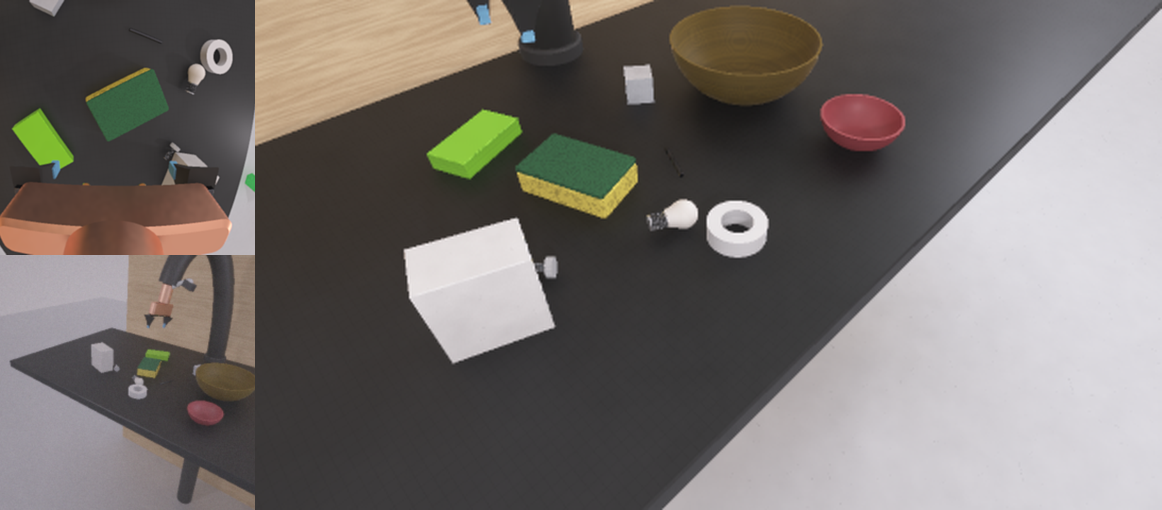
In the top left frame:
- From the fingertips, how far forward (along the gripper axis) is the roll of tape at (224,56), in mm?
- 172 mm.
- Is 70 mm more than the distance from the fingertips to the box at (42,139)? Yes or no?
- No.
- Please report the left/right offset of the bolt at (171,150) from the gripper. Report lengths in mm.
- Right 101 mm.
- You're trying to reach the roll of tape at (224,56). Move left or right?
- Right.
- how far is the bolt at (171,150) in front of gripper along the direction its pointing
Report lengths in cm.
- 17.2 cm.
